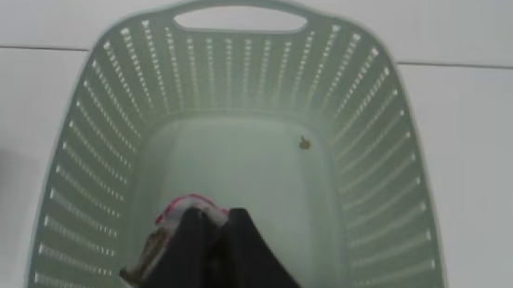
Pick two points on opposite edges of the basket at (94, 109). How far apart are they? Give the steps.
True size ~ 15.8 cm
Opposite edges: (45, 181), (427, 181)
Size in pixels = 427 - 45 = 382 px
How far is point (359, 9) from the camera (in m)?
0.34
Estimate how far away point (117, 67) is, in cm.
23.8
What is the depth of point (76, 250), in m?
0.21
